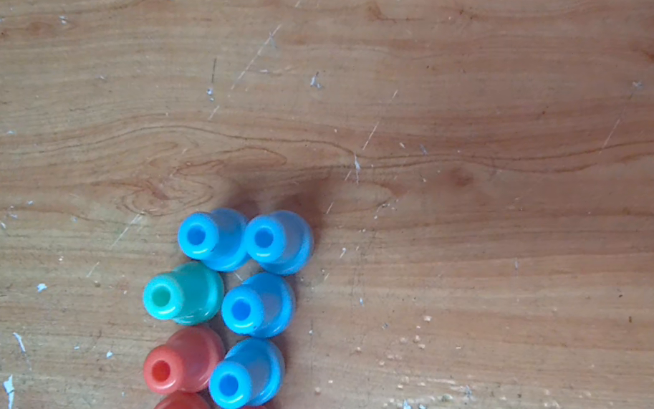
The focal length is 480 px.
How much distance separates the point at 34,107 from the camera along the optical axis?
25.8cm

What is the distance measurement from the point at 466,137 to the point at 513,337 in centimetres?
8.4

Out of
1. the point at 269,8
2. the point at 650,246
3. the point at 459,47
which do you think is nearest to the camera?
the point at 650,246

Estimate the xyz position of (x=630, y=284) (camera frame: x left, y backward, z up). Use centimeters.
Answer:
(-12.7, -19.1, -3.1)

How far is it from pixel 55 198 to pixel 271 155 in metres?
0.111

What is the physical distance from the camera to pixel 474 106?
214mm

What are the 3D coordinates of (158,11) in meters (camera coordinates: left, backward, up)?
(0.083, -0.252, 0.089)

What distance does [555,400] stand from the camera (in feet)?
0.626

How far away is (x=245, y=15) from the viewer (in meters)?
0.242

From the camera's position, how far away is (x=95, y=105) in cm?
25.2

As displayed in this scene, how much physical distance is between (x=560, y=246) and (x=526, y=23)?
9.4cm

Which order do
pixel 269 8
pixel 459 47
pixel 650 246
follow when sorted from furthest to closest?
pixel 269 8 > pixel 459 47 > pixel 650 246

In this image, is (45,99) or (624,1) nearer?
(624,1)

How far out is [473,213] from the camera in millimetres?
208

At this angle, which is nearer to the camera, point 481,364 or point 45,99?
point 481,364

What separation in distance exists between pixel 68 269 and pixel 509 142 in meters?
0.215

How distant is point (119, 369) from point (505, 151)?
200 millimetres

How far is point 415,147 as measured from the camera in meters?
0.217

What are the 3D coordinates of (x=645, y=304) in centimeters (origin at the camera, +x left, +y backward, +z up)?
(-13.2, -18.9, -3.8)

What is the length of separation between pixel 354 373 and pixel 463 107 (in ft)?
0.395

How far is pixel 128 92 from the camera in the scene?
249mm

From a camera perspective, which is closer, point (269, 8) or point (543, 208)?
point (543, 208)

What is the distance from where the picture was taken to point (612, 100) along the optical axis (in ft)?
0.664
